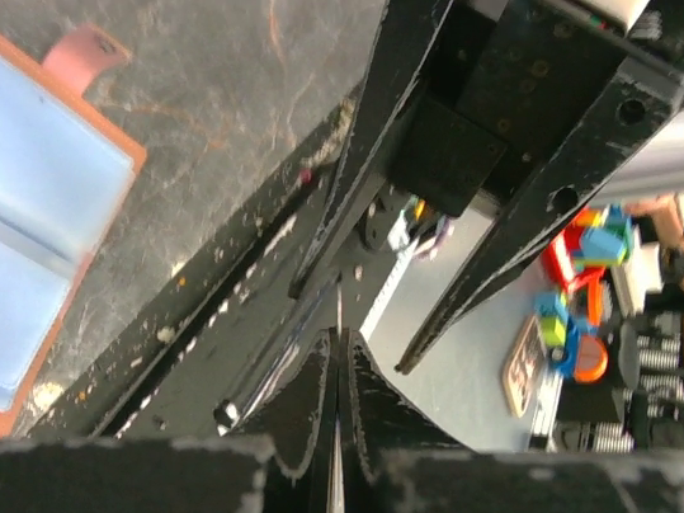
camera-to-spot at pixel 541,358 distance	80.2 cm
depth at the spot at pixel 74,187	26.0 cm
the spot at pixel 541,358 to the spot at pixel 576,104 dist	68.6 cm
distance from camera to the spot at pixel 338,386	9.9 cm
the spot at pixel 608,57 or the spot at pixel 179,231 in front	the spot at pixel 608,57
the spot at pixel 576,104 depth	18.3 cm
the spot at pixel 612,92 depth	16.4 cm
